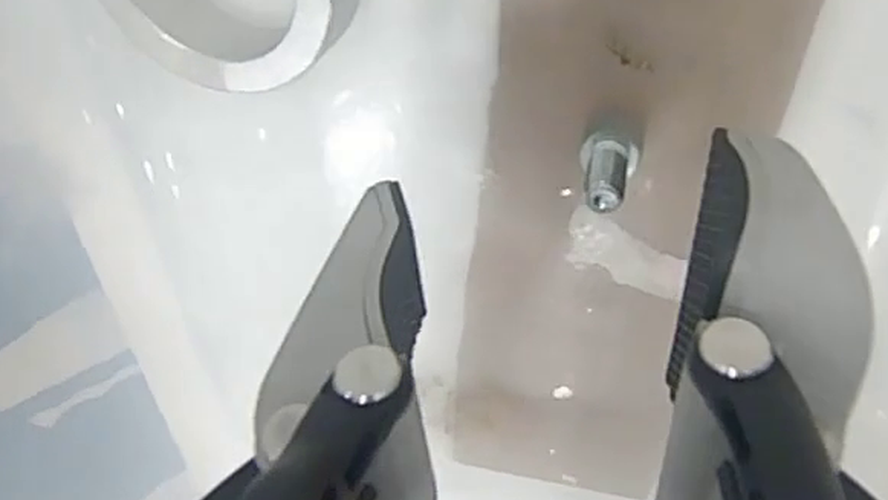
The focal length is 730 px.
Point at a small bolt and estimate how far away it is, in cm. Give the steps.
Location: (607, 170)
Edges: (609, 129), (609, 213)
Size in the image = 213 − 129 = 84 px
Actual size ≈ 1.8 cm
Depth = focal length × actual size ÷ size in the image = 730 × 1.8 ÷ 84 = 15.6 cm
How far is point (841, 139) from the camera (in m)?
0.146
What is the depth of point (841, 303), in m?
0.095
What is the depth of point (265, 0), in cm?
14.4
